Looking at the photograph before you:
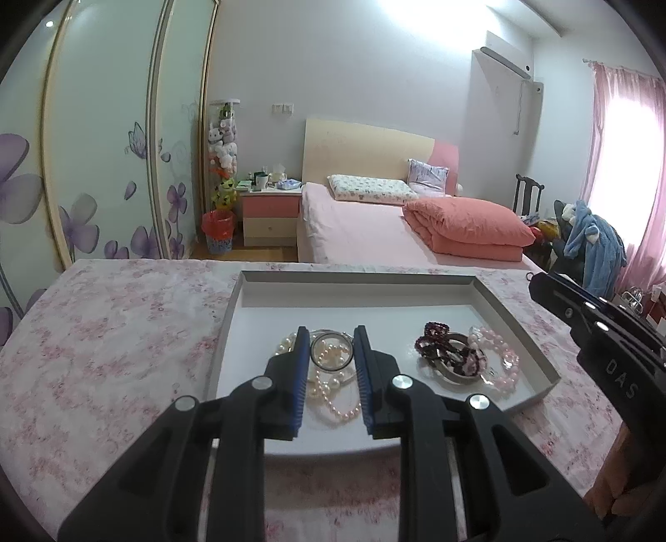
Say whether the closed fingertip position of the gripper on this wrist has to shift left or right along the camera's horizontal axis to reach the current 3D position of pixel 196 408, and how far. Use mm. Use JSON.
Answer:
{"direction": "left", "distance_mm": 41}

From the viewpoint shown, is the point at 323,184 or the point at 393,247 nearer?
the point at 393,247

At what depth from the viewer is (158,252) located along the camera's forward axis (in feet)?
4.258

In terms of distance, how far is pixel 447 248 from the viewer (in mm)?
1201

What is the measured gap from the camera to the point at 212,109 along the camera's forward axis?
5.178ft

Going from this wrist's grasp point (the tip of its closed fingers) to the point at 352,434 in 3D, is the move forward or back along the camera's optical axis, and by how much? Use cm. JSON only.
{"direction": "forward", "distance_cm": 3.7}

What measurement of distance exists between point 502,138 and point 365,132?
5.517ft

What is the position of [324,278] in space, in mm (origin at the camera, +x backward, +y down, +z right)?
(-307, 8, -9)

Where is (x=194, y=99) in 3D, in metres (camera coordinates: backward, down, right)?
(-1.416, -1.326, -1.058)

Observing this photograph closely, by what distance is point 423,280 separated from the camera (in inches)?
12.95

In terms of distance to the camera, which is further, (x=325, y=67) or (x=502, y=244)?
(x=325, y=67)

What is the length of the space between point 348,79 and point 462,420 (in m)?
2.349

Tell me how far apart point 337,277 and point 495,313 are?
219 millimetres

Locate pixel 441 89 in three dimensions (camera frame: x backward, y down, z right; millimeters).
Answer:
(-1813, -1744, 1045)

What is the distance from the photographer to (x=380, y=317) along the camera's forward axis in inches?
11.55

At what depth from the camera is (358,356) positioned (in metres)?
0.101

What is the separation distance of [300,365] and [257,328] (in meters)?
0.179

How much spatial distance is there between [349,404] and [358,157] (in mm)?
2139

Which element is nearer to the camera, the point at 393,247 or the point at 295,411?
the point at 295,411

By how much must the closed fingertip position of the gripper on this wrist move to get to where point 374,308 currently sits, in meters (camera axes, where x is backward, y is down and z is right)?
(-0.177, 0.009, 0.052)

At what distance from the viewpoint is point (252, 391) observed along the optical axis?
72 mm

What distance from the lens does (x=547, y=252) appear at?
5.778ft

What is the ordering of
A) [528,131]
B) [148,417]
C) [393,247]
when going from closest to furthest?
[148,417] < [393,247] < [528,131]

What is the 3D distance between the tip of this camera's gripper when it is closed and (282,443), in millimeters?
101

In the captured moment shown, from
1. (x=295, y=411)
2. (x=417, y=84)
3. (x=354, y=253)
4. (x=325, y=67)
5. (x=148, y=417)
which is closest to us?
(x=295, y=411)

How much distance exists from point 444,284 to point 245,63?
7.430ft

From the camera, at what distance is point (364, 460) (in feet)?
0.479
